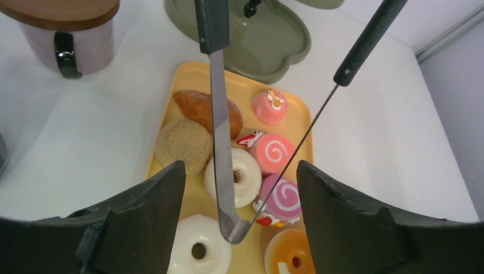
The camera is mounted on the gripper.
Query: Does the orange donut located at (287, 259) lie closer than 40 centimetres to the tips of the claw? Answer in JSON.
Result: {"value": true}
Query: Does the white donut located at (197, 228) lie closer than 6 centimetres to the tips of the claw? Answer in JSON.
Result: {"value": false}
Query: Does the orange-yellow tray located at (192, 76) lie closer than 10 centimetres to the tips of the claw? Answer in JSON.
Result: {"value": false}
